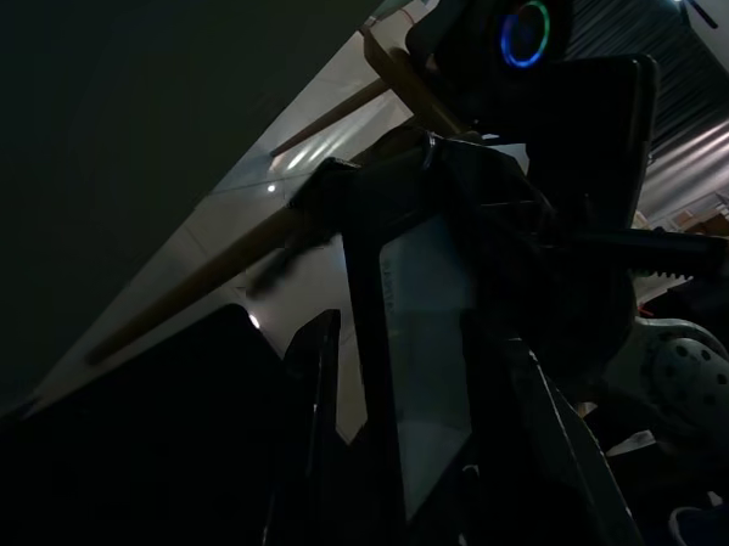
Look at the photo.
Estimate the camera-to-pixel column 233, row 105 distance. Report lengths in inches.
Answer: Approximately 15.9 inches
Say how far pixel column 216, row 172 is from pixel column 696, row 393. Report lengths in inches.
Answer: Approximately 16.5 inches
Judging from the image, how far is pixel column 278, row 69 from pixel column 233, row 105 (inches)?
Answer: Approximately 1.9 inches
